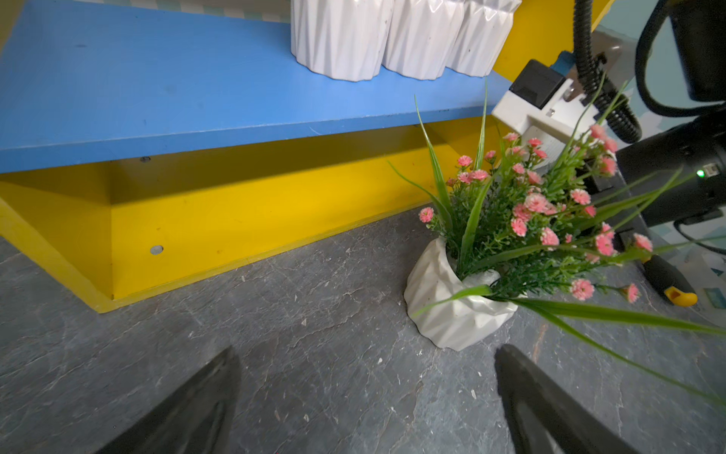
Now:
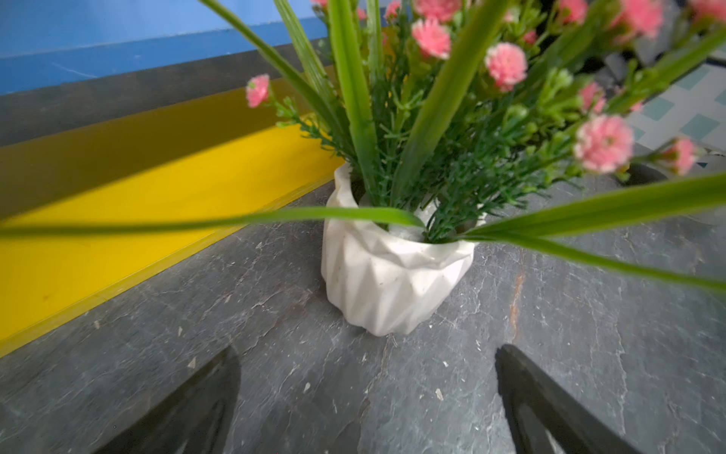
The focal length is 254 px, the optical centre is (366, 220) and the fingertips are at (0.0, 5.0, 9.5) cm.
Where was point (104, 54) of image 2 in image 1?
[330, 124]
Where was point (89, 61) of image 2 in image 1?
[323, 127]
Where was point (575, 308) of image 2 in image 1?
[586, 362]
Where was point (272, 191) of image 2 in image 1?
[360, 214]
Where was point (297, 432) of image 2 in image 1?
[373, 389]
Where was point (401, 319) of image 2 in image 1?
[459, 340]
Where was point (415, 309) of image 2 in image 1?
[471, 336]
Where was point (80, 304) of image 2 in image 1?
[234, 262]
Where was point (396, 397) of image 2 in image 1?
[442, 386]
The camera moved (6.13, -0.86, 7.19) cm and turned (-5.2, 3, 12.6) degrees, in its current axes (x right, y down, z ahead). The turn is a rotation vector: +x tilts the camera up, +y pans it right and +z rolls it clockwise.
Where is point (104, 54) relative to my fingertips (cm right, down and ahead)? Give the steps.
In image 1: (330, 124)
Lens distortion: small
Corrected for the turn = (330, 124) rotated by (5.2, -3, -12.6) degrees = (291, 108)
Shift in x = 291 - 104 = 187 px
Pixels from centre = 291 - 366 = -75 px
Depth = (focal length * move right - pixels from centre * move ahead) / shift = (254 * 6.13 - (-75) * 7.19) / 187 = (1557.02 - (-539.25)) / 187 = 2096.27 / 187 = 11.2 cm
Right of the camera ~ -11.6 cm
Down from the camera ~ -6.8 cm
From the fingertips = (right, down, depth) - fingertips = (-11.6, -6.8, 11.2) - (0.0, 5.0, 9.5) = (-11.6, -11.8, 1.7) cm
Between the fingers? no
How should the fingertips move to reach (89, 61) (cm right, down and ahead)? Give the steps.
In image 1: (323, 127)
Lens distortion: small
Corrected for the turn = (323, 127) rotated by (5.2, -3, -12.6) degrees = (284, 113)
Shift in x = 284 - 89 = 195 px
Pixels from centre = 284 - 366 = -82 px
Depth = (focal length * move right - pixels from centre * move ahead) / shift = (254 * 6.13 - (-82) * 7.19) / 195 = (1557.02 - (-589.58)) / 195 = 2146.6 / 195 = 11.0 cm
Right of the camera ~ -12.0 cm
Down from the camera ~ -6.4 cm
From the fingertips = (right, down, depth) - fingertips = (-12.0, -6.4, 11.0) - (0.0, 5.0, 9.5) = (-12.0, -11.4, 1.5) cm
Between the fingers? no
